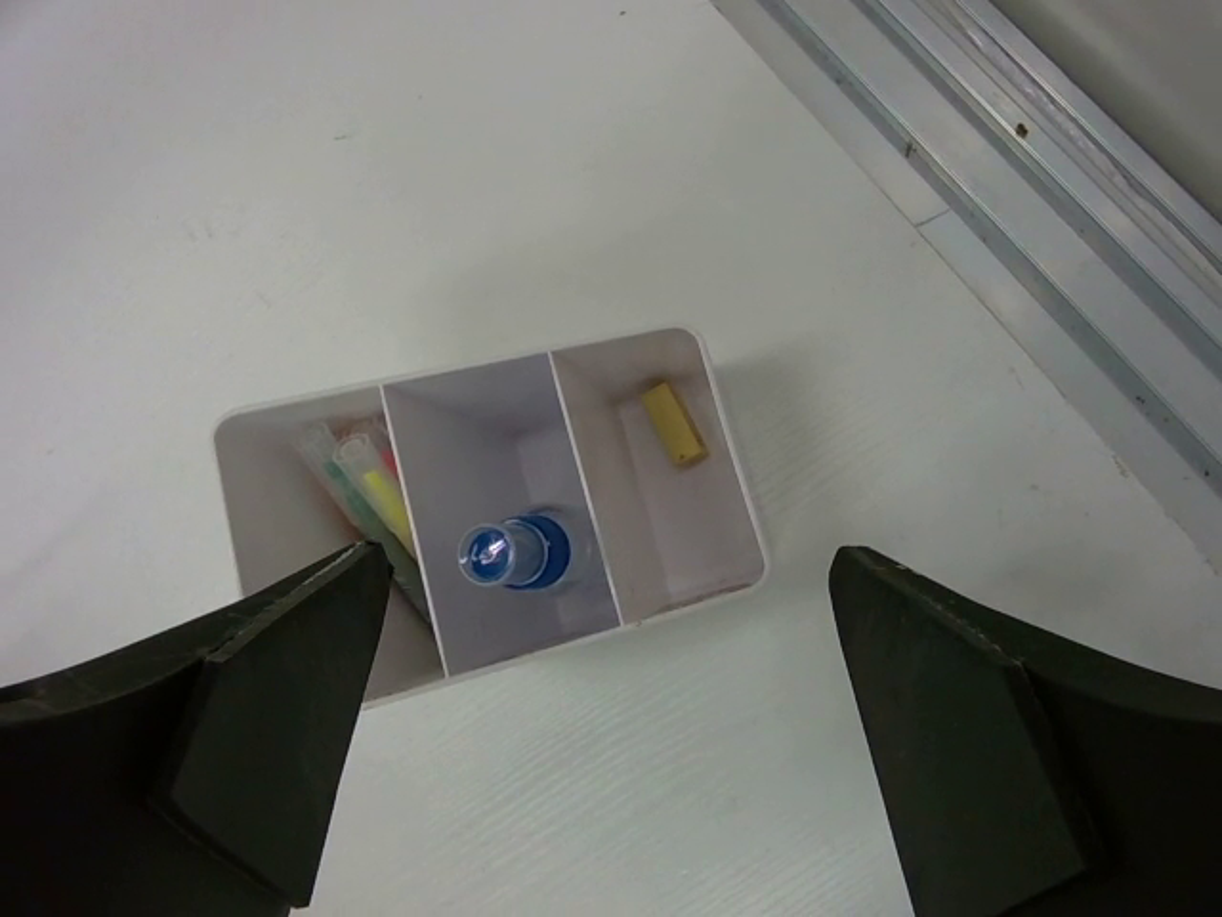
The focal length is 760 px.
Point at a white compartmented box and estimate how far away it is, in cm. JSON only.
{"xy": [493, 440], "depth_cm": 31.5}
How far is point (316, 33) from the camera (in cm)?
39.4
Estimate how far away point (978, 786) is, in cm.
9.0
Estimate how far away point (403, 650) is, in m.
0.270
